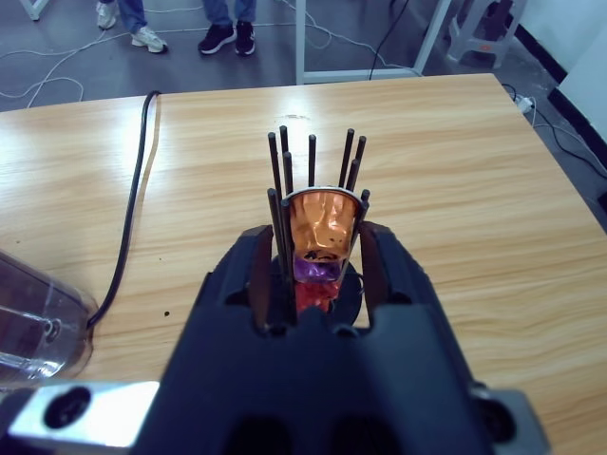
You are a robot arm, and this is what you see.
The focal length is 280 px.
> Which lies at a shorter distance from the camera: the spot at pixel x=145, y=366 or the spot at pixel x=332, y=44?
spot at pixel x=145, y=366
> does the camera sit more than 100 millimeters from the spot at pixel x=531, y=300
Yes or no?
Yes
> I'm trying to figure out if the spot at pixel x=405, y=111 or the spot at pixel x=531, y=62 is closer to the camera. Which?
spot at pixel x=405, y=111
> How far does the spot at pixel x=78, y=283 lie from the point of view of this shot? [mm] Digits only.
303
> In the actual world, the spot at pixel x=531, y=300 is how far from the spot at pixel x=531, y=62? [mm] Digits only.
2376
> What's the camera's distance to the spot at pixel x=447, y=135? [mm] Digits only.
427
